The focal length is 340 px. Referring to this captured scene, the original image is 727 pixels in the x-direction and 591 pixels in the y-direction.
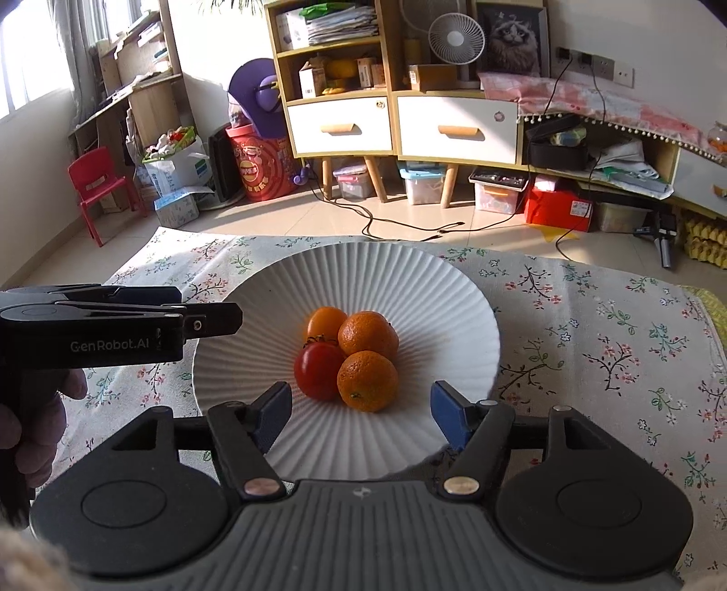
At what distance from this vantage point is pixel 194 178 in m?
1.373

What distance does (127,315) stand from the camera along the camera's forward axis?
0.371 feet

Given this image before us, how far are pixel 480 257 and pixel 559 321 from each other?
0.334ft

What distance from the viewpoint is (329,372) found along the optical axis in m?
0.207

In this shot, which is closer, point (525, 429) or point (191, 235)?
point (525, 429)

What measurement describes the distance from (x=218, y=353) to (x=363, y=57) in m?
1.132

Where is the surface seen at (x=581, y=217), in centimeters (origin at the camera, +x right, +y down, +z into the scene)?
(68.9, -28.4, 86.2)

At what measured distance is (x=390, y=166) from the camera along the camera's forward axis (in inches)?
43.39

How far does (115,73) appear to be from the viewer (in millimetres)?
1362

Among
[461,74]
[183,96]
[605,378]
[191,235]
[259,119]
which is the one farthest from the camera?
[183,96]

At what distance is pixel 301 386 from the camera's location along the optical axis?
0.212 metres

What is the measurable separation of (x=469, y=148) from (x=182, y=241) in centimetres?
81.7

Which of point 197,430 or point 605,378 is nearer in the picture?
point 197,430

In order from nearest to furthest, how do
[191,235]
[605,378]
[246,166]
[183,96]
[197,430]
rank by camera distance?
[197,430] → [605,378] → [191,235] → [246,166] → [183,96]

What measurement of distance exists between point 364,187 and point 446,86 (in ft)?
1.538

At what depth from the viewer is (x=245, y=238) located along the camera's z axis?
1.359 ft

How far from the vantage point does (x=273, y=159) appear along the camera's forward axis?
1.215 meters

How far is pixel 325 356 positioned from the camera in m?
0.209

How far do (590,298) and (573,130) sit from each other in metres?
0.754

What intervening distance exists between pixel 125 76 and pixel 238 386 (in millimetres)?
2404

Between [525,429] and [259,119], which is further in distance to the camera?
[259,119]

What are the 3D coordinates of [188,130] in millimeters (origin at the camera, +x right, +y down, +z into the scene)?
(-825, -861, 1310)

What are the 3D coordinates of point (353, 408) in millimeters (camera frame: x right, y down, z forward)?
(-4, 59, 195)
